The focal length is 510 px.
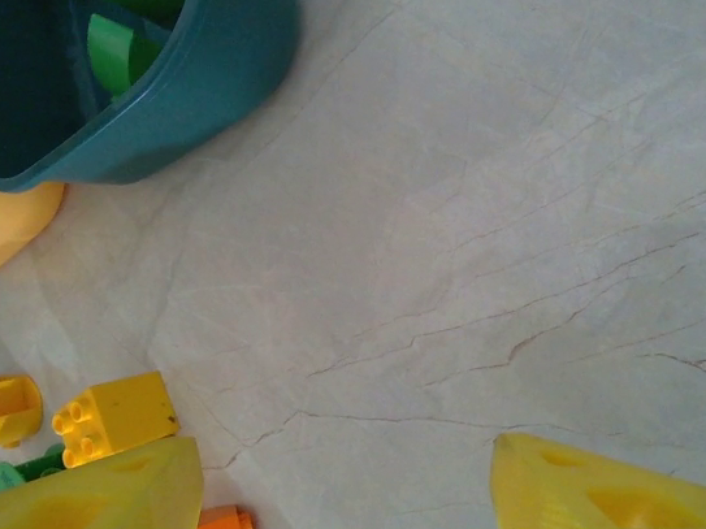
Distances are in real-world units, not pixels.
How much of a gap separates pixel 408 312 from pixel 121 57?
6.41 inches

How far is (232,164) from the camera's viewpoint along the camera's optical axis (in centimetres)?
22.8

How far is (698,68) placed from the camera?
0.145 metres

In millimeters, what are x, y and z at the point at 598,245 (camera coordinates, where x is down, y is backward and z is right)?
(-6, -157, 75)

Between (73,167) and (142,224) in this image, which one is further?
(142,224)

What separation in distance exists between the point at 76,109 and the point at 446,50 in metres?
0.198

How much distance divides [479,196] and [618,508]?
0.118 metres

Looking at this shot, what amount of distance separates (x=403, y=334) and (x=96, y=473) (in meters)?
0.128

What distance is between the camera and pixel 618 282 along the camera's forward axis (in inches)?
6.10

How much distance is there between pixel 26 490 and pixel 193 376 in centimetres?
17.7

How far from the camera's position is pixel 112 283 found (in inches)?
10.59

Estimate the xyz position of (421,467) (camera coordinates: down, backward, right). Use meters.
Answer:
(0.074, -0.185, 0.025)

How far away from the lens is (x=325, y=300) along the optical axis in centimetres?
20.4

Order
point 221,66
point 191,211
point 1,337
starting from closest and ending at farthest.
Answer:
1. point 221,66
2. point 191,211
3. point 1,337

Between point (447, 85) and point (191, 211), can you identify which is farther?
point (191, 211)

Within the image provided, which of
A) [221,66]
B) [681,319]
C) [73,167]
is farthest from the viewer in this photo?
[73,167]

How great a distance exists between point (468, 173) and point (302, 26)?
0.095 m

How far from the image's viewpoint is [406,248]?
18.8 cm

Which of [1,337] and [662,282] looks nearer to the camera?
[662,282]

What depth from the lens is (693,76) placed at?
0.478 feet

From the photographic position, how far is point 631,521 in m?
0.072

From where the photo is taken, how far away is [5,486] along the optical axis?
0.266 m

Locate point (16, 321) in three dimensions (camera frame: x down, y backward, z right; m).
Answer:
(0.037, -0.316, -0.215)
